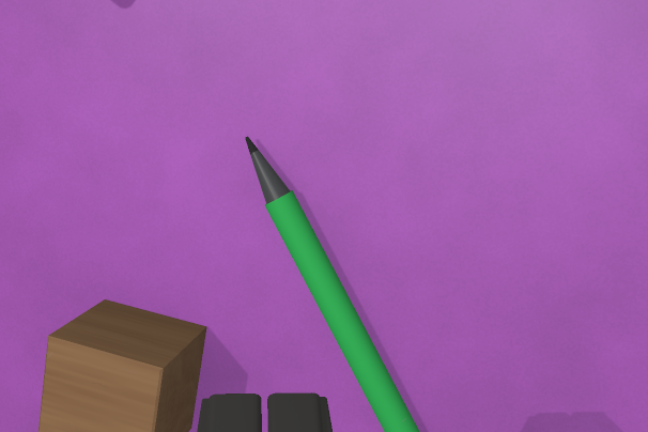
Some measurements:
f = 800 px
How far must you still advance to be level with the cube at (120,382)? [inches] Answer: The cube at (120,382): 2.7 inches.
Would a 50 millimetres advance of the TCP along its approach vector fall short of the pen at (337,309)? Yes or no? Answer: Yes.
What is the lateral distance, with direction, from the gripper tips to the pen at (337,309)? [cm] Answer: Looks like 2.2 centimetres to the right.
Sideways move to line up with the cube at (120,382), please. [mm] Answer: Around 42 millimetres to the left.
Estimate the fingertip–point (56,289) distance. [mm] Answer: Close to 154 millimetres.
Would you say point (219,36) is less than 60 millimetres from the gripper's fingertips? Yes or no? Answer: No.
